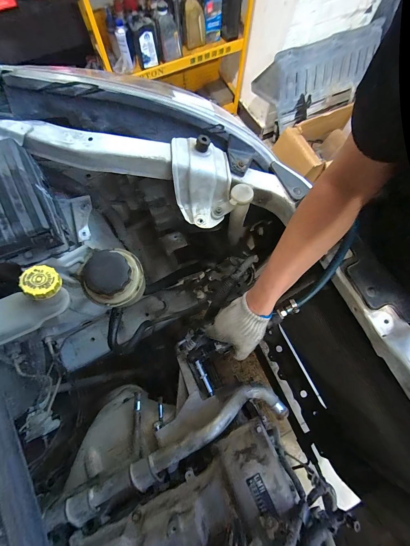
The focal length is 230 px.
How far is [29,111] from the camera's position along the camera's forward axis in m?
0.361

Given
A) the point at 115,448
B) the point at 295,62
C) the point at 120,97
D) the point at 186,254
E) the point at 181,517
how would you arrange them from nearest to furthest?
the point at 181,517 → the point at 120,97 → the point at 115,448 → the point at 186,254 → the point at 295,62

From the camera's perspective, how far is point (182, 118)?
0.415m

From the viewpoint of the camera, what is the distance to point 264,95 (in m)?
1.471

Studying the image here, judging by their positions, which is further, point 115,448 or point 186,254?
point 186,254

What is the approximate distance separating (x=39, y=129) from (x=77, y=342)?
0.547 metres

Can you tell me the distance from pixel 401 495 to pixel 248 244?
0.738m

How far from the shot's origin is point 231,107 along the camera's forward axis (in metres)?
1.837

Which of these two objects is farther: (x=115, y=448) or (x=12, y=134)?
(x=115, y=448)

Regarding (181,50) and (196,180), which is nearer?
(196,180)

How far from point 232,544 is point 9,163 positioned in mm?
546

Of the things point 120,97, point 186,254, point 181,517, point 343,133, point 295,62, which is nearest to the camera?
point 181,517

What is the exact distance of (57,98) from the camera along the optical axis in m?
0.359

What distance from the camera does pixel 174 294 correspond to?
0.716 meters

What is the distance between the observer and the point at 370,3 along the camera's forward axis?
119.0 cm

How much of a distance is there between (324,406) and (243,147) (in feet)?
3.010

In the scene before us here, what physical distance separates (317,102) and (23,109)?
164.1cm

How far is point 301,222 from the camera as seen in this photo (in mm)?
382

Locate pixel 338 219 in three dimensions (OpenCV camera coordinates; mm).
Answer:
(206, -83, 361)

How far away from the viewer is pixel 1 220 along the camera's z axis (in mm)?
305

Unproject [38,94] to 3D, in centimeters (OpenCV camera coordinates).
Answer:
(-24.8, -26.8, 35.1)

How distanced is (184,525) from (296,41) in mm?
1812

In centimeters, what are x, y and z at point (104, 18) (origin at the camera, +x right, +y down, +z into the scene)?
(-52.6, -133.5, 123.2)
